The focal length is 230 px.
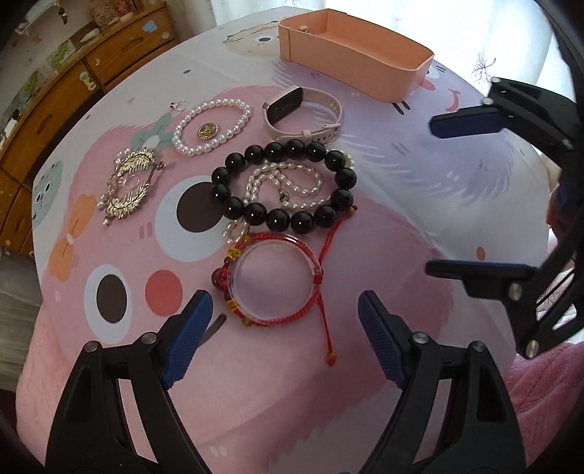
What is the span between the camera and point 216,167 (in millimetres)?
172

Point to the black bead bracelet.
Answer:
[285, 186]

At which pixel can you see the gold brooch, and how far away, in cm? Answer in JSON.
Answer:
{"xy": [128, 182], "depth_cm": 17.3}

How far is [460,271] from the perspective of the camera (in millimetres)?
80

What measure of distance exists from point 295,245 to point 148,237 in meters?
0.116

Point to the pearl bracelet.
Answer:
(214,128)

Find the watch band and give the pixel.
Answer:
[303,117]

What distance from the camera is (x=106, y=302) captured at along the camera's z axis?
0.450 ft

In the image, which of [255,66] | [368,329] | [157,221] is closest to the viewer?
[368,329]

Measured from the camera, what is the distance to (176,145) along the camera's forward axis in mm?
179

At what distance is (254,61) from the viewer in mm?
229

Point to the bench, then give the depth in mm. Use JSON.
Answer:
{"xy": [456, 204], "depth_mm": 153}

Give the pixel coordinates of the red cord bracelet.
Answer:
(274, 281)

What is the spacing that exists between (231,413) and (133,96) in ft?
1.279

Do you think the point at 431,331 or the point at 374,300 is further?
the point at 431,331

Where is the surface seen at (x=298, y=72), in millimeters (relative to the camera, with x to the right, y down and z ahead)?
(14, -182, 215)

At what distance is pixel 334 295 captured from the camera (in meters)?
0.137

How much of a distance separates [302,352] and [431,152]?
203 millimetres

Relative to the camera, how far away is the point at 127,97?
230mm

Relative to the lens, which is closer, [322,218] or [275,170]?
[322,218]

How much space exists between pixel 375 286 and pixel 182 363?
12.1cm

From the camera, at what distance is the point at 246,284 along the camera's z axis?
0.463ft

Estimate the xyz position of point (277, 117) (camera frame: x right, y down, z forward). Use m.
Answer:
(-0.008, -0.098, 0.180)
